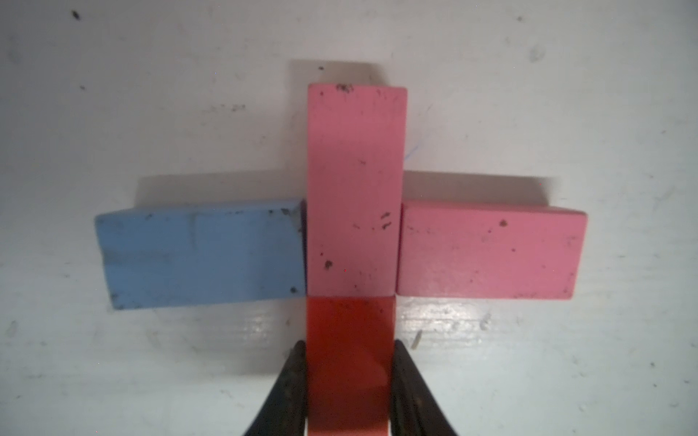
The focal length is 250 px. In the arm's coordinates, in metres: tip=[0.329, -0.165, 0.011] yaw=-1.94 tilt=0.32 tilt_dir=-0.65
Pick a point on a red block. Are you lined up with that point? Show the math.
Red block: pixel (349, 363)
Going straight down, the gripper lands at: (347, 351)
Offset right in the picture ≈ 0.000 m
Offset up in the picture ≈ 0.009 m (measured in the arm's xy plane; from this camera angle, the point appears below the landing spot)
Picture right, in the arm's axes = (cos(yaw), sin(yaw)) = (cos(-1.94), sin(-1.94)) = (-0.361, -0.933)
Picture up, in the arm's axes = (-sin(yaw), cos(yaw)) = (0.933, -0.361)
Move = offset right × picture right + offset up × picture up = 0.000 × (-0.361, -0.933) + 0.009 × (0.933, -0.361) = (0.008, -0.003) m
New position = tip + move = (0.329, -0.165) + (0.008, -0.003) = (0.337, -0.168) m
Length of the move = √(0.008² + (-0.003)²) = 0.009 m
Lined up (within 0.02 m)? 0.009 < 0.02, so yes
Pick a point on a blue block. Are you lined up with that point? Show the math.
Blue block: pixel (200, 257)
Going straight down, the gripper lands at: (347, 351)
Offset right in the picture ≈ -0.045 m
Offset up in the picture ≈ 0.042 m
Picture right, in the arm's axes = (cos(yaw), sin(yaw)) = (cos(-1.94), sin(-1.94)) = (-0.361, -0.933)
Picture up, in the arm's axes = (-sin(yaw), cos(yaw)) = (0.933, -0.361)
Move = offset right × picture right + offset up × picture up = -0.045 × (-0.361, -0.933) + 0.042 × (0.933, -0.361) = (0.055, 0.027) m
New position = tip + move = (0.329, -0.165) + (0.055, 0.027) = (0.384, -0.138) m
Length of the move = √(0.055² + 0.027²) = 0.061 m
Lined up (within 0.02 m)? 0.061 ≥ 0.02, so no
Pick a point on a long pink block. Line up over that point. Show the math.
Long pink block: pixel (355, 181)
Going straight down, the gripper lands at: (347, 351)
Offset right in the picture ≈ 0.001 m
Offset up in the picture ≈ 0.063 m
Picture right, in the arm's axes = (cos(yaw), sin(yaw)) = (cos(-1.94), sin(-1.94)) = (-0.361, -0.933)
Picture up, in the arm's axes = (-sin(yaw), cos(yaw)) = (0.933, -0.361)
Move = offset right × picture right + offset up × picture up = 0.001 × (-0.361, -0.933) + 0.063 × (0.933, -0.361) = (0.058, -0.024) m
New position = tip + move = (0.329, -0.165) + (0.058, -0.024) = (0.387, -0.189) m
Length of the move = √(0.058² + (-0.024)²) = 0.063 m
Already lined up (within 0.02 m)? 0.063 ≥ 0.02, so no
